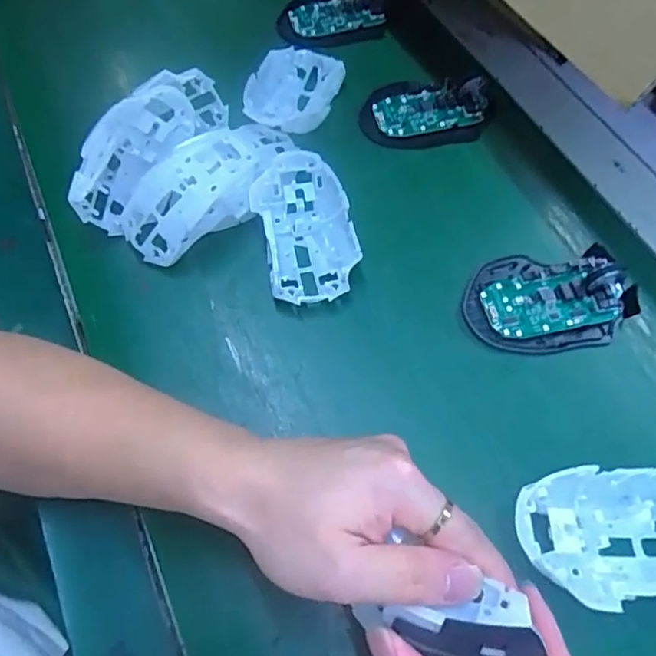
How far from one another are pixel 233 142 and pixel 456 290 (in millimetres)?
198

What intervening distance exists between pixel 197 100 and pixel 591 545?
403 mm

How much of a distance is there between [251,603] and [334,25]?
48.5cm

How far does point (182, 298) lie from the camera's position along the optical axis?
41.4cm

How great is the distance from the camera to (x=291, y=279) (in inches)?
16.21

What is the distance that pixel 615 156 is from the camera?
18.58 inches

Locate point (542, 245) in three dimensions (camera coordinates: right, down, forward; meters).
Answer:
(0.160, -0.063, 0.434)

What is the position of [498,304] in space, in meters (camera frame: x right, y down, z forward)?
(0.119, -0.017, 0.408)

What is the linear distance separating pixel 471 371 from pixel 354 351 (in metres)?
0.079

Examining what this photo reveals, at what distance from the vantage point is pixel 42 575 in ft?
1.308

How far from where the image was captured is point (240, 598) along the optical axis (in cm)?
34.2

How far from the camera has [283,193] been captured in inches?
16.67

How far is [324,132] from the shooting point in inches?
19.02

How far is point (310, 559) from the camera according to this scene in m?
0.255

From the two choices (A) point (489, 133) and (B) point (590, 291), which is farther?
(A) point (489, 133)

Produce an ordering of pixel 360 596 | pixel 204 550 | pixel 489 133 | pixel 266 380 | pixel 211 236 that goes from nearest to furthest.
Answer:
pixel 360 596 → pixel 204 550 → pixel 266 380 → pixel 211 236 → pixel 489 133

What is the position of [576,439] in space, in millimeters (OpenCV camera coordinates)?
(156, 69, 377)

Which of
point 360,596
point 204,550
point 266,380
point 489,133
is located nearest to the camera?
point 360,596

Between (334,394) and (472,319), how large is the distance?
111 mm

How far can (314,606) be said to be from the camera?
33.6 centimetres

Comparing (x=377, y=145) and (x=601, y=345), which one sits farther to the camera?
(x=377, y=145)

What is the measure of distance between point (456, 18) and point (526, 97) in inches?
4.80
